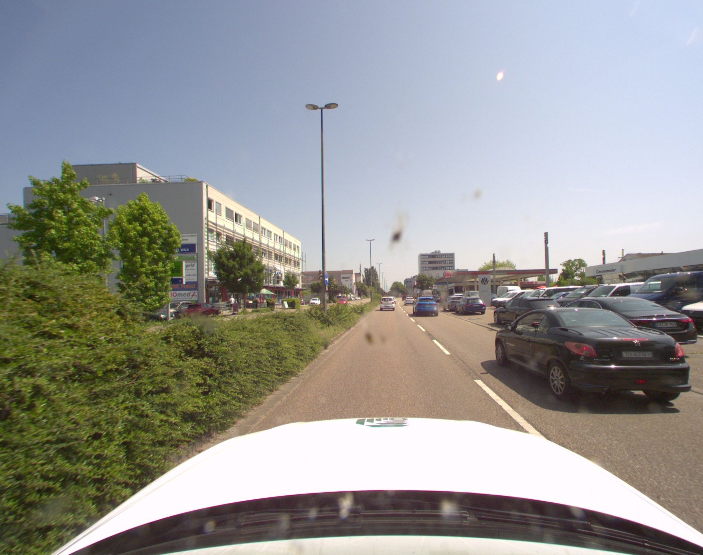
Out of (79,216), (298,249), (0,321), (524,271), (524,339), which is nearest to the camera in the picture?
(0,321)

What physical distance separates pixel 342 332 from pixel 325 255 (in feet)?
12.0

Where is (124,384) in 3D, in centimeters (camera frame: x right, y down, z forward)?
(-168, 80, 248)

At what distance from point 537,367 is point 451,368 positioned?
1.91m

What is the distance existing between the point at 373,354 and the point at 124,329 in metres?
6.56

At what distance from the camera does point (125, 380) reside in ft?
8.07

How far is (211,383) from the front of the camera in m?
3.39

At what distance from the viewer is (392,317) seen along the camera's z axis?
24.1m

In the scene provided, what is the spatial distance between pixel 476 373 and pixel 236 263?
28.3 metres

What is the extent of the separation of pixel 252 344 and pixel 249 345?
113 mm

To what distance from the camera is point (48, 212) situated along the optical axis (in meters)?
15.1

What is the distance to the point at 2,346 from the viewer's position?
1.85m

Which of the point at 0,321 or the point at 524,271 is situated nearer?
the point at 0,321

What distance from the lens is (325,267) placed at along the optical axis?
14707 mm

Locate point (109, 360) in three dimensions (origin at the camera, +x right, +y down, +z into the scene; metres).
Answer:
(-1.76, 0.61, 2.45)

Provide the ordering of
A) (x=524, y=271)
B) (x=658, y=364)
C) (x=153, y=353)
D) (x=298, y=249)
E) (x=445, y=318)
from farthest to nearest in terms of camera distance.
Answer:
(x=298, y=249), (x=524, y=271), (x=445, y=318), (x=658, y=364), (x=153, y=353)

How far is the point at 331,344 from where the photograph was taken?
10.3 metres

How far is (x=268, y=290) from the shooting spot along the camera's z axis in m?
47.3

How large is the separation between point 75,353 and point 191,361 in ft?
3.57

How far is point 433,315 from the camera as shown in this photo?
26.2 m

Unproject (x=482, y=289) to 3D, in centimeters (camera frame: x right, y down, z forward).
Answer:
(1532, 134, 3559)

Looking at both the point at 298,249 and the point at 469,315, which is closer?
the point at 469,315

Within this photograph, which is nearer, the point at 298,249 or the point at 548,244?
the point at 548,244
